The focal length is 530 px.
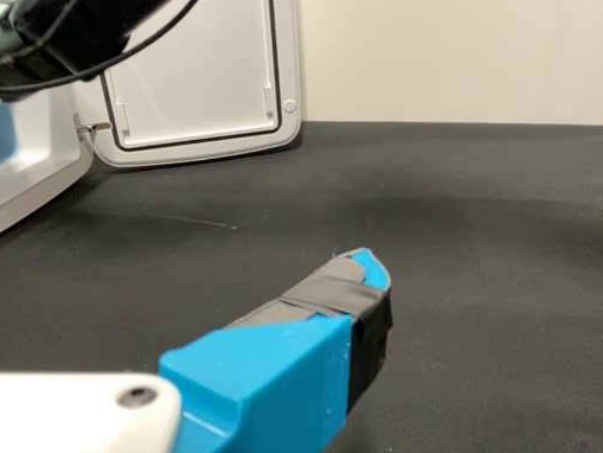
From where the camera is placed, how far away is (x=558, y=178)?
1.882 ft

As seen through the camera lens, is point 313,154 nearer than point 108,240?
No

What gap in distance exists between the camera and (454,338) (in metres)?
0.350

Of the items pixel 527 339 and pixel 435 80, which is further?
pixel 435 80

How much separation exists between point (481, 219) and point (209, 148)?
0.347 metres

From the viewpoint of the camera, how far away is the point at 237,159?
68.3cm

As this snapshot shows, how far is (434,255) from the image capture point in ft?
1.456

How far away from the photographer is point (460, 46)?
72.4 cm

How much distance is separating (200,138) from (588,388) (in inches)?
19.83

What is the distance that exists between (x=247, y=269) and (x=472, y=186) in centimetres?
27.0

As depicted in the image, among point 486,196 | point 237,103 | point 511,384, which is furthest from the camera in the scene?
point 237,103

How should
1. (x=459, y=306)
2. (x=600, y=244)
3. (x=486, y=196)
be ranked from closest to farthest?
(x=459, y=306) → (x=600, y=244) → (x=486, y=196)

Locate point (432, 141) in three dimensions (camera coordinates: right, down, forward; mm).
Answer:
(174, -112, 704)

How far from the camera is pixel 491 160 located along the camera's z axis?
2.062 ft

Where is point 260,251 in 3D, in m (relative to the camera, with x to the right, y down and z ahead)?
(-0.036, 0.022, 0.462)

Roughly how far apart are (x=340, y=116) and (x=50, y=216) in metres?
0.433

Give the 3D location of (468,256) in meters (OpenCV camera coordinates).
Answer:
(0.136, 0.024, 0.439)

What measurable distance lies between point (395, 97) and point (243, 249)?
0.412 metres

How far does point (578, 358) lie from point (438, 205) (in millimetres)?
224

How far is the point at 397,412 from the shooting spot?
0.974 ft

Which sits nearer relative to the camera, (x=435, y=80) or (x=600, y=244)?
(x=600, y=244)

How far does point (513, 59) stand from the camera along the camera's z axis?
721mm

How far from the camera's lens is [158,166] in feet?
2.202
